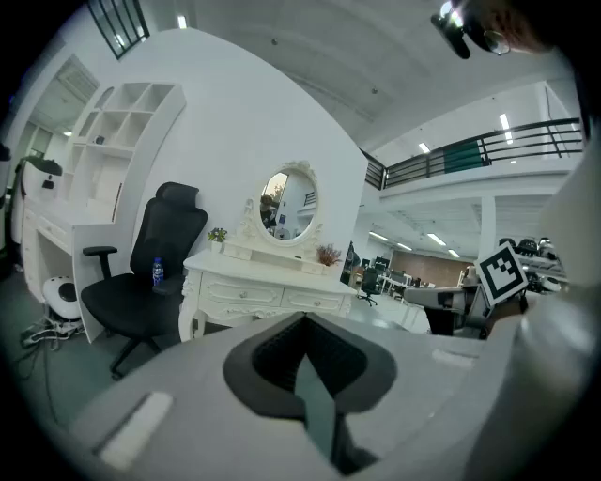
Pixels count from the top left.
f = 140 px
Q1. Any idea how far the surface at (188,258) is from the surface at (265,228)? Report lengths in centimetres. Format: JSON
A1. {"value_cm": 55.5}

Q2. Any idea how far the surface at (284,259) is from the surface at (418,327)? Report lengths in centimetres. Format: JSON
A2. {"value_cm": 348.2}

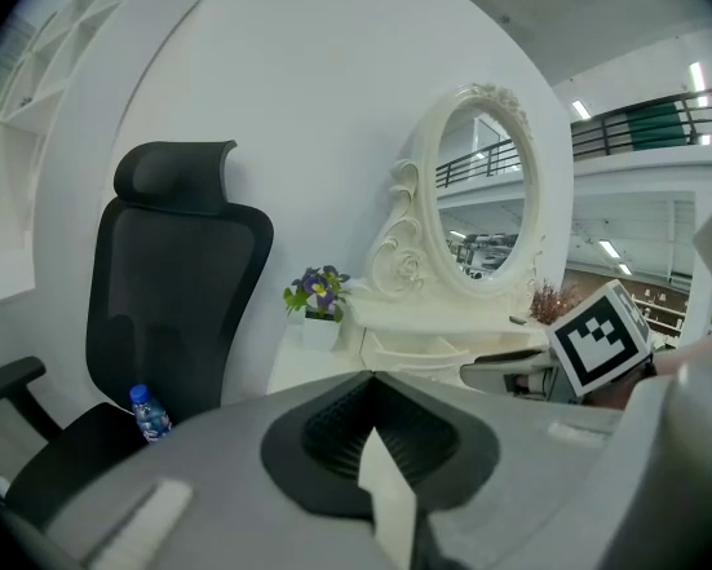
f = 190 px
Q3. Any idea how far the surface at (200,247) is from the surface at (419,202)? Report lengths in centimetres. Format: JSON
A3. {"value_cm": 46.3}

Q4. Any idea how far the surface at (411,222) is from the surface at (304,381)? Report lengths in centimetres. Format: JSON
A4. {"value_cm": 37.1}

